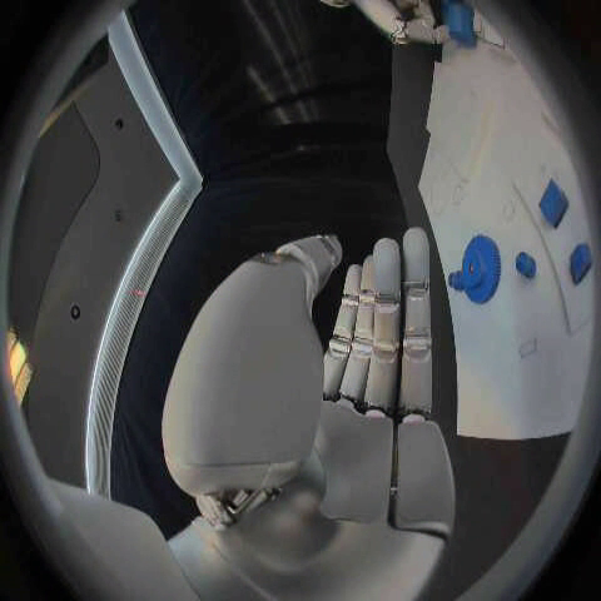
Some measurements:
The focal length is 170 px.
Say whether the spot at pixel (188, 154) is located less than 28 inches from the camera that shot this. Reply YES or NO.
NO
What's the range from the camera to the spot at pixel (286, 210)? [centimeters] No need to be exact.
Looks like 88 centimeters.
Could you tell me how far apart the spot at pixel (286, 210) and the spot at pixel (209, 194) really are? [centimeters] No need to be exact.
They're about 79 centimeters apart.
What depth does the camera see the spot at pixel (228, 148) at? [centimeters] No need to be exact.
Around 104 centimeters.
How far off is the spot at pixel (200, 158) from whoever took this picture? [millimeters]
Roughly 1098 millimeters.
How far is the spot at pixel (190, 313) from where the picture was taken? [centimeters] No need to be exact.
Approximately 83 centimeters.
